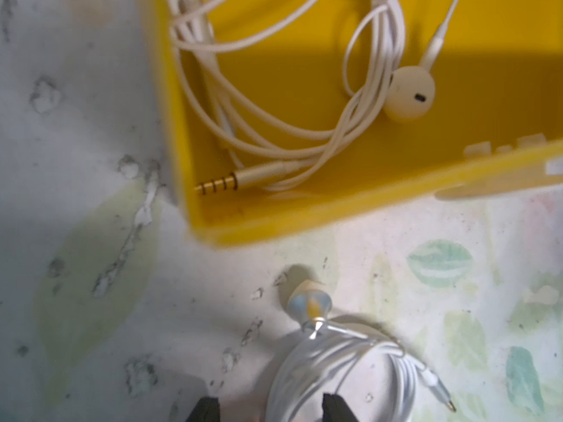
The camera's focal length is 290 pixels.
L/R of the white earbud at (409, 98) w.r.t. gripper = right
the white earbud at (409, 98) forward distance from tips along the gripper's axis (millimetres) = 39
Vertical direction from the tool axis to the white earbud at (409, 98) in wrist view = up
